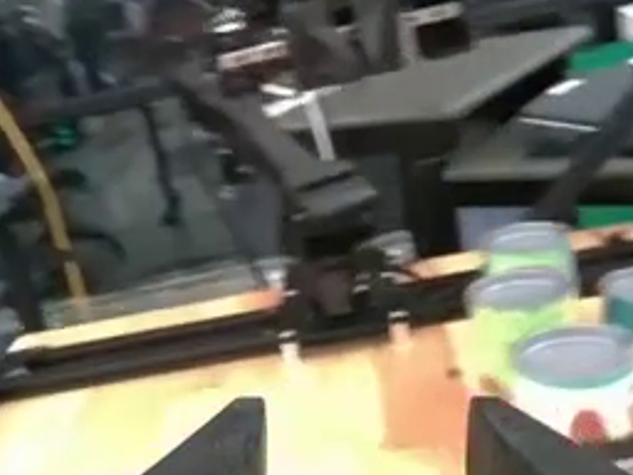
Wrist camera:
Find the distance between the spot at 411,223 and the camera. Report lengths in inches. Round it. 43 in
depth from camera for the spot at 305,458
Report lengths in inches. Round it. 24 in
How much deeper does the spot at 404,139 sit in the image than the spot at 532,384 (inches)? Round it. 25 in
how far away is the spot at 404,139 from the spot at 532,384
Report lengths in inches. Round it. 27 in
